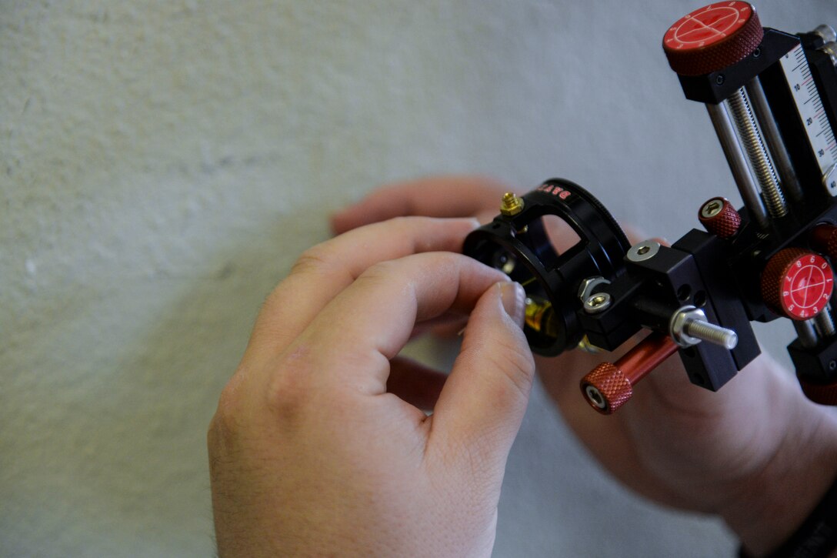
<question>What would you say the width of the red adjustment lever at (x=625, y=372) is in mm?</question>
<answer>10 millimetres</answer>
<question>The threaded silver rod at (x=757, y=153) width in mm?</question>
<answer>5 millimetres</answer>
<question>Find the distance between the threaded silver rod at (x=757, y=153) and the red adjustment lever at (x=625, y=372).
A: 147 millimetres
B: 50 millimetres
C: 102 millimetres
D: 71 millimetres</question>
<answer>D: 71 millimetres</answer>
